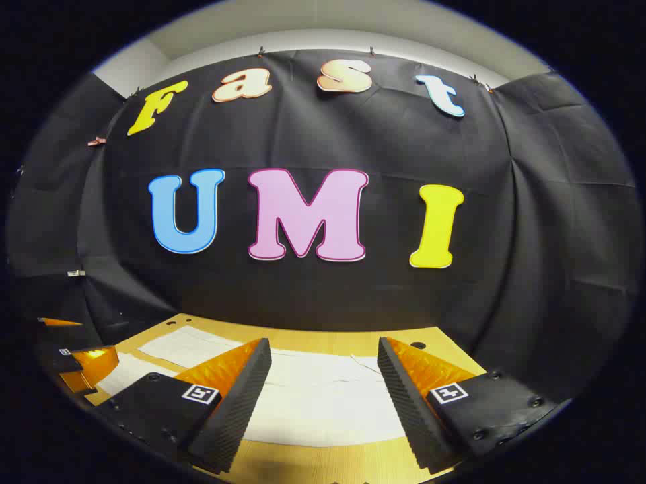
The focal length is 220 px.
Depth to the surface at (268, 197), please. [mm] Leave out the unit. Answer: 591
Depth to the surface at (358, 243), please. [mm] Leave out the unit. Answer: 629
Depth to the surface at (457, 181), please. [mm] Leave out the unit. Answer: 603
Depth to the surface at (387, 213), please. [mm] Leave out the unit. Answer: 615
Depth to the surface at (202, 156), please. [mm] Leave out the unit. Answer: 559
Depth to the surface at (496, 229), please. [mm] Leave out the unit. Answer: 623
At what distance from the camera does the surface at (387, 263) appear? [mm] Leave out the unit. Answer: 649
